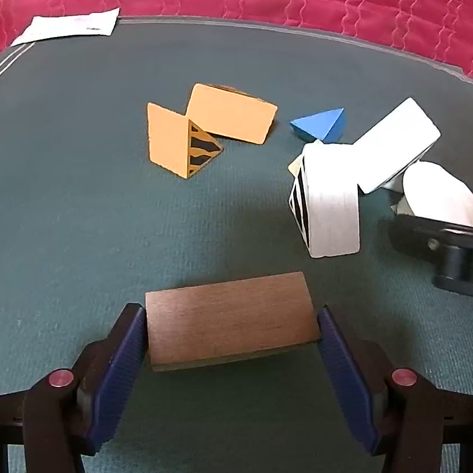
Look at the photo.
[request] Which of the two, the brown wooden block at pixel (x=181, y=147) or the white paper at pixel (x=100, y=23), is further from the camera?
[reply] white paper
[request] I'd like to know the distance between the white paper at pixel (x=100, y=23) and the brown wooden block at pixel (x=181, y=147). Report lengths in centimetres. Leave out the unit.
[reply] 36.7
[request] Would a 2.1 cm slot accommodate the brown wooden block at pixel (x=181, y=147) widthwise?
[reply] no
